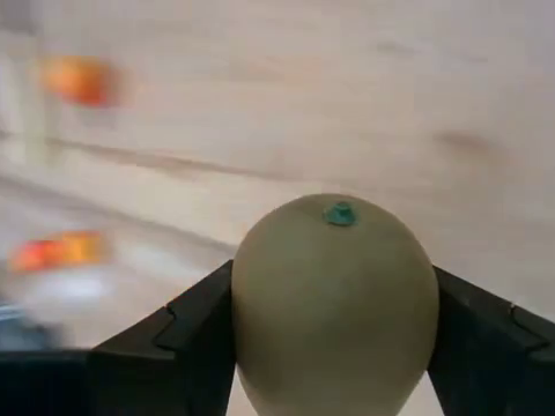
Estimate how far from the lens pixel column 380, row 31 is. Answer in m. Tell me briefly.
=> It's roughly 0.159 meters from the lens.
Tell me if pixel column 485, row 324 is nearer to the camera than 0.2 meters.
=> Yes.
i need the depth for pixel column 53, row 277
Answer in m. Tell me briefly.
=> It's roughly 0.408 meters from the lens.
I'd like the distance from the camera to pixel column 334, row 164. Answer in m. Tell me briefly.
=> Roughly 0.187 meters from the viewpoint.
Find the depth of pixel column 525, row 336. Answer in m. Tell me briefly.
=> Around 0.060 meters.
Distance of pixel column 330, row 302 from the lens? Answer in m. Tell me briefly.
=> About 0.076 meters.
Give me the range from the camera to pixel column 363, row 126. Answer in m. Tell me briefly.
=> The camera is 0.174 meters from pixel column 363, row 126.
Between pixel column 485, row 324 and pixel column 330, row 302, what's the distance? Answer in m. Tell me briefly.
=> I get 0.029 meters.
